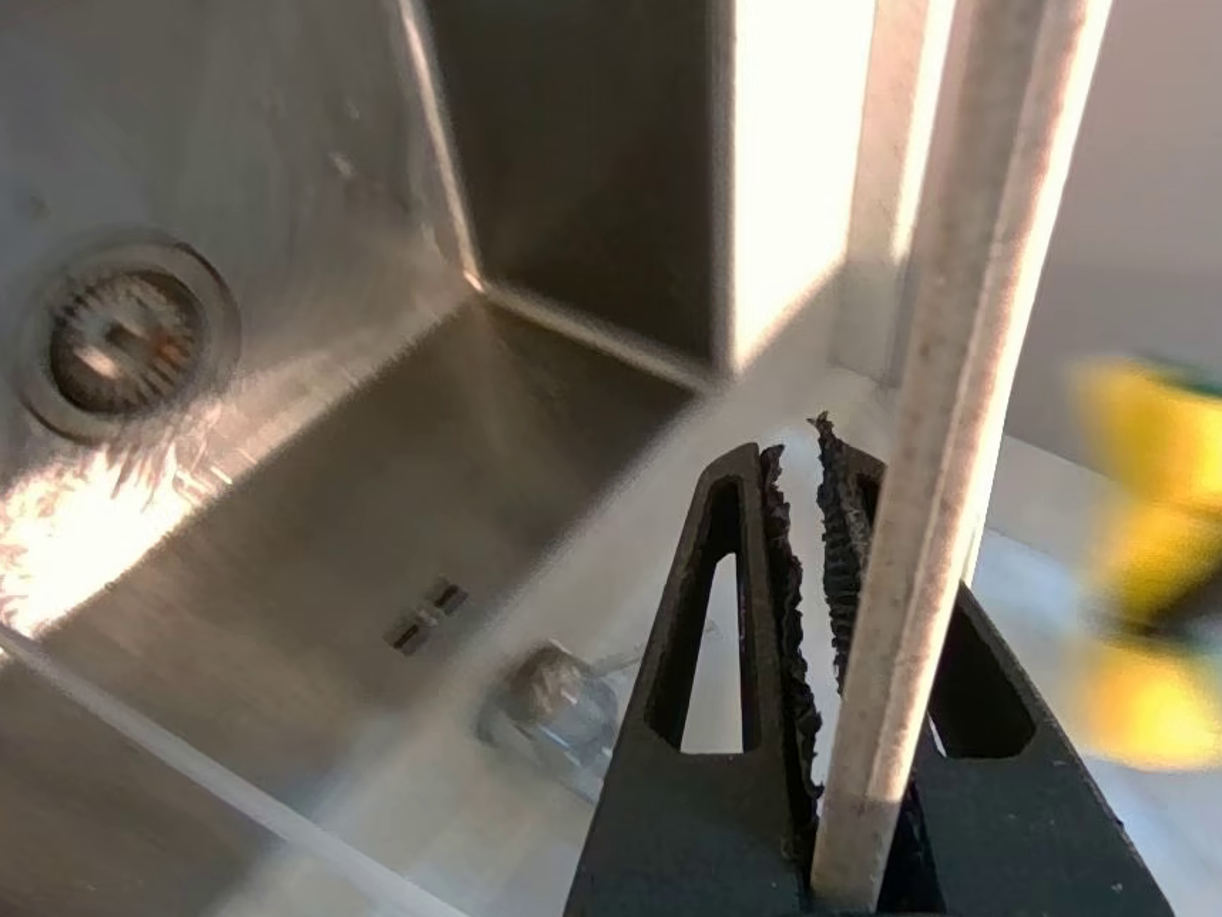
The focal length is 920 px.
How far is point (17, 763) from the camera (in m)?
0.45
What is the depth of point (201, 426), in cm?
53.4
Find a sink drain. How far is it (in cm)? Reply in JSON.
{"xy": [133, 316], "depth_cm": 47.8}
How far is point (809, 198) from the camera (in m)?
0.61
